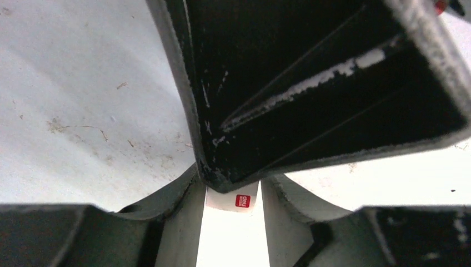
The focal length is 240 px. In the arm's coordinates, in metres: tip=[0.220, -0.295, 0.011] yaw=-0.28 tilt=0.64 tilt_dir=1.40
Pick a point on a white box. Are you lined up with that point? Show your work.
White box: at (223, 199)
Where the gripper would land, going straight down: (233, 160)
Offset right in the image ≈ -0.005 m
Offset up in the image ≈ -0.019 m
Image right, in the arm's axes = (cos(yaw), sin(yaw)) = (cos(-0.28), sin(-0.28)) = (0.961, -0.276)
Image up, in the arm's axes = (-sin(yaw), cos(yaw)) = (0.276, 0.961)
Move = offset right * image right + offset up * image up = -0.005 * (0.961, -0.276) + (-0.019) * (0.276, 0.961) = (-0.010, -0.017) m
Target = tip + move = (0.220, -0.295) + (-0.010, -0.017) = (0.210, -0.312) m
Length of the move = sqrt((-0.010)^2 + (-0.017)^2) = 0.01972 m
Lined up (within 0.02 m)? 0.01972 < 0.02, so yes
